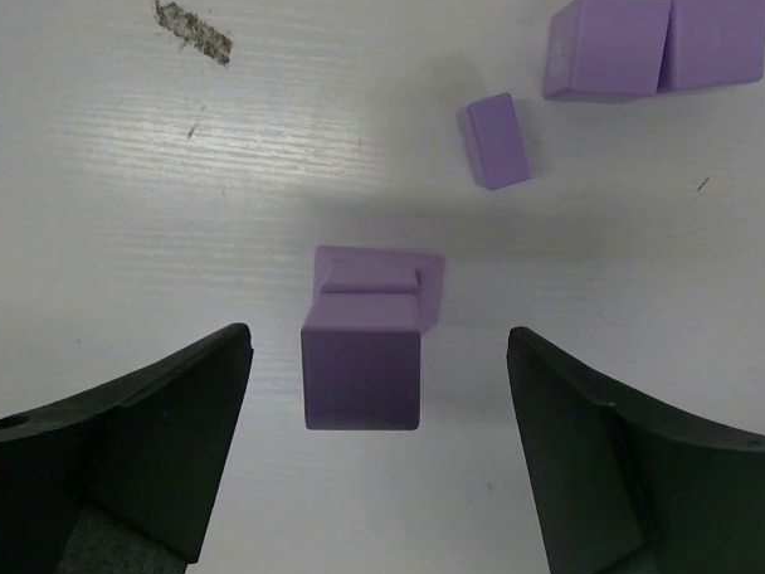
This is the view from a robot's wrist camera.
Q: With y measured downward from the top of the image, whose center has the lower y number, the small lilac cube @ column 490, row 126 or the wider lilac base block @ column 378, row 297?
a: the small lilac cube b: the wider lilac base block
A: a
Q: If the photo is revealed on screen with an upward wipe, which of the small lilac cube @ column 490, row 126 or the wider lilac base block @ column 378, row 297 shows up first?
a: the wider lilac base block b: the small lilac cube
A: a
